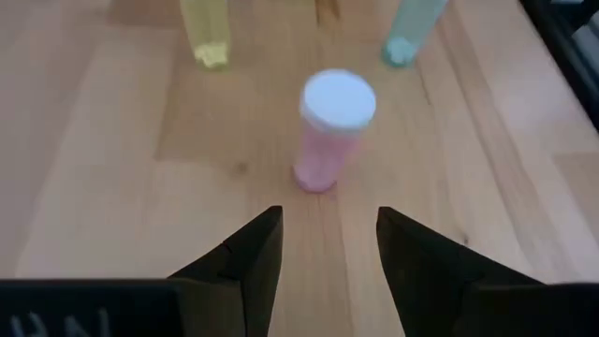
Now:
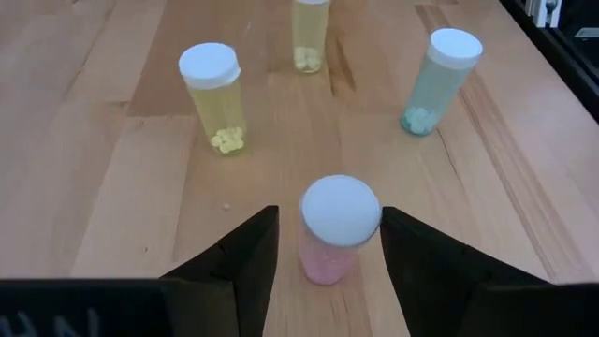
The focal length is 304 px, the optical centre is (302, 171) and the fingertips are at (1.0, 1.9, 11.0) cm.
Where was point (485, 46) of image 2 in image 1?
out of view
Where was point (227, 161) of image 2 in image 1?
[211, 75]
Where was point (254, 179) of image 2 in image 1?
[237, 93]
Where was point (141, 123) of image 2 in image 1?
[122, 33]
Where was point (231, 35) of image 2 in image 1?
out of view
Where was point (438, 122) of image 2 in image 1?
[416, 53]
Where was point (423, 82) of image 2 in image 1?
[405, 13]
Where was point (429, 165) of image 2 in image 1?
[406, 95]
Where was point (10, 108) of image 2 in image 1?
out of view
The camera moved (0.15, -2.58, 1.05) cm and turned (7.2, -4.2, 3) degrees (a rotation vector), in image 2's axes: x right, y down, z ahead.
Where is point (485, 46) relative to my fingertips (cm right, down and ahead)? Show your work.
Match in image 1: out of view, so can't triangulate
Estimated depth ~ 25.9 cm
Right of the camera ~ 15.8 cm
Down from the camera ~ -10.8 cm
From the fingertips = (right, down, depth) - fingertips = (15.8, -10.8, 25.9) - (1.0, 1.9, 11.0) = (14.8, -12.7, 14.9) cm
Would closing now pinch that exact spot? no
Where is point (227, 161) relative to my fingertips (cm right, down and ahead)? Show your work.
Match in image 1: (211, 75)
Lens distortion: small
Without the rotation = (211, 75) rotated by (-7.2, 4.2, -3) degrees = (233, 121)
Shift in y = 121 - 161 = -40 px
Pixels from centre = 121 - 171 = -50 px
Depth = (focal length * move down - pixels from centre * move ahead) / shift = (304 * (-2.58) - (-50) * 1.05) / (-40) = (-784.32 - (-52.5)) / (-40) = -731.82 / (-40) = 18.3 cm
Right of the camera = (x - centre x) * depth / focal length = (227 - 302) * 18.3 / 304 = -4.5 cm
Down from the camera = (y - centre y) * depth / focal length = (161 - 171) * 18.3 / 304 = -0.6 cm
From the fingertips = (right, down, depth) - fingertips = (-4.5, -0.6, 18.3) - (1.0, 1.9, 11.0) = (-5.5, -2.5, 7.3) cm
Would closing now pinch that exact spot? no
